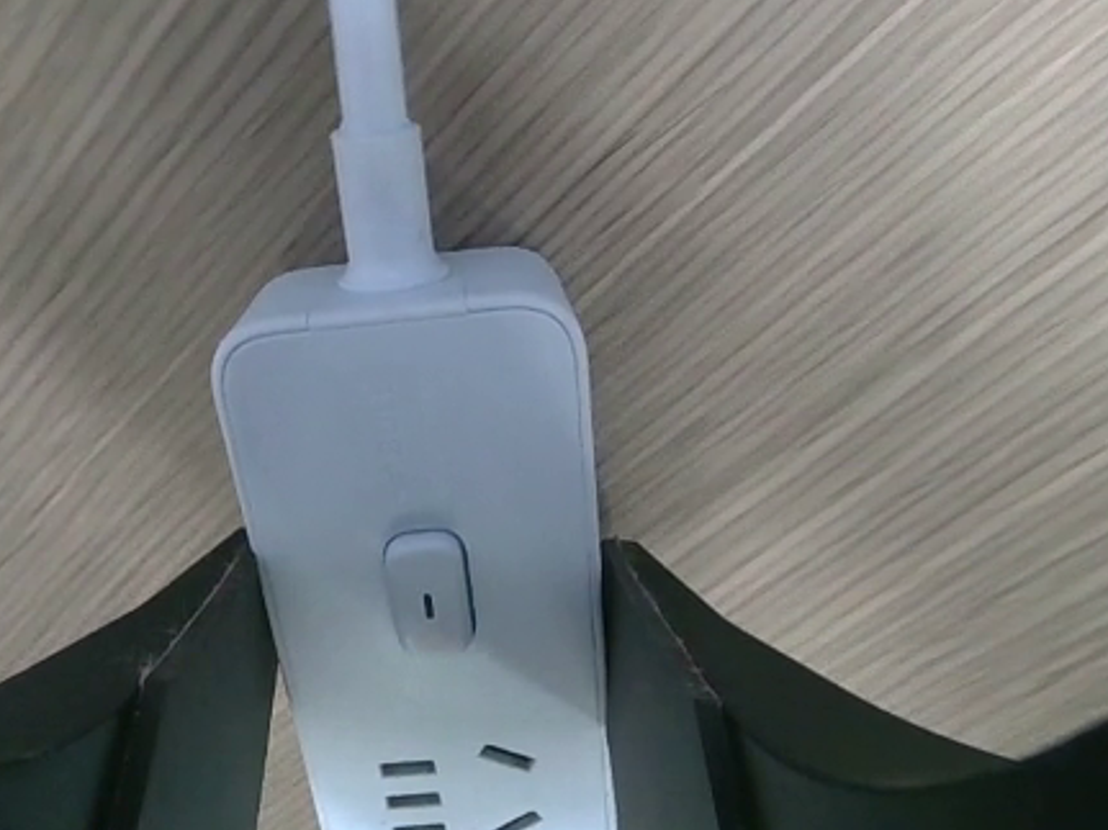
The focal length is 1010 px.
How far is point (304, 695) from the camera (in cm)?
13.8
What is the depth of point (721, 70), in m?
0.124
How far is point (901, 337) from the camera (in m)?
0.136
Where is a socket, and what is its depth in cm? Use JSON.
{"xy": [410, 440], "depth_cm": 11.9}
